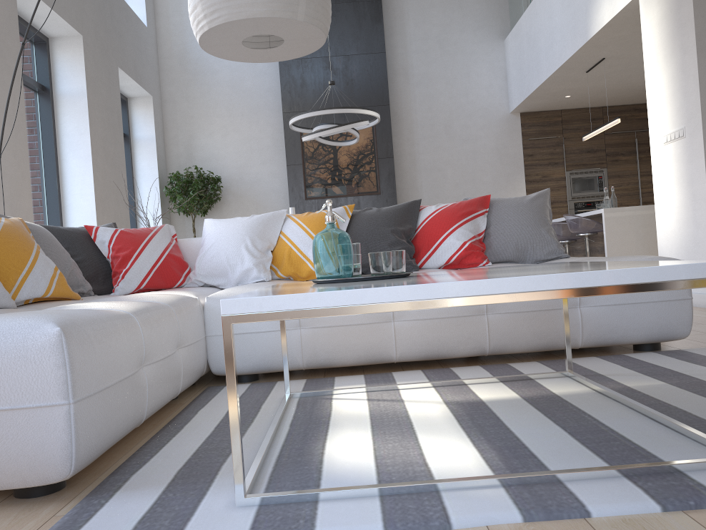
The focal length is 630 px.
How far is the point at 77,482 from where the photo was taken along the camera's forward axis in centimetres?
160

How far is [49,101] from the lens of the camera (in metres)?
6.32

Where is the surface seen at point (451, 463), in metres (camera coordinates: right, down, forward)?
(0.23, 0.47, 1.49)

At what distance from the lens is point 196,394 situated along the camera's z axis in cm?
267

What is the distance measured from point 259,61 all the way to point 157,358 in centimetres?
153

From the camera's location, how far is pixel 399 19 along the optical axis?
9.16m

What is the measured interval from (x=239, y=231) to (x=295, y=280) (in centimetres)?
41

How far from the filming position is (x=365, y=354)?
2.79 metres

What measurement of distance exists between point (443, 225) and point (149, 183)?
6241 mm

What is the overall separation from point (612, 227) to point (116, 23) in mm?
5970

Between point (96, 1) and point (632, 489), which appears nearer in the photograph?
point (632, 489)

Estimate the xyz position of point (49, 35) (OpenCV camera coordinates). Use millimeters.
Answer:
(-3023, -2286, 6303)

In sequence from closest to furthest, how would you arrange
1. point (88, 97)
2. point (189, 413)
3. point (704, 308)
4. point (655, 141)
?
point (189, 413), point (704, 308), point (655, 141), point (88, 97)

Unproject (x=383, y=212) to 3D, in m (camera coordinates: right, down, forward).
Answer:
(0.17, -0.29, 3.51)

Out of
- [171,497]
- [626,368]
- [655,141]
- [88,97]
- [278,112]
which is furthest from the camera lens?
[278,112]

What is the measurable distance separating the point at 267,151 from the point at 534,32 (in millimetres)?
3916

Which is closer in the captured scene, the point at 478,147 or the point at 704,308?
the point at 704,308

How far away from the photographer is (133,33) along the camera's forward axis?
26.5 feet

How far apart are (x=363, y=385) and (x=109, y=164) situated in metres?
5.34

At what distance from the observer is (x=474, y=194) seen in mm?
9174

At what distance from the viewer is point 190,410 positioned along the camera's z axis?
2.30m

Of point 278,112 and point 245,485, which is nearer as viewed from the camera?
point 245,485

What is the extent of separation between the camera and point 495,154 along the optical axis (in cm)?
917
